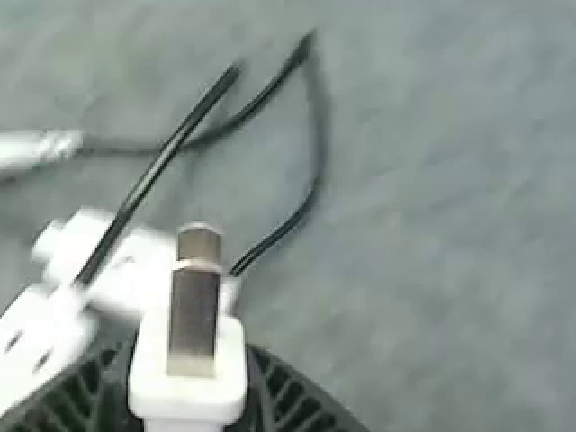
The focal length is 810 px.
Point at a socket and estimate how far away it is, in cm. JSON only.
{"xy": [11, 351], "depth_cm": 28.1}
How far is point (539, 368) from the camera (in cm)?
35.3
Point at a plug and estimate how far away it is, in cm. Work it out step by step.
Pixel: (184, 321)
Edge pixels: (134, 410), (240, 410)
Apparent size = 240 - 134 = 106 px
Physical size ≈ 1.5 cm
Depth = focal length × physical size / apparent size = 810 × 1.5 / 106 = 11.5 cm
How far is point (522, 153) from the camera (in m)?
0.394
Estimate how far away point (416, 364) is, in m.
0.340
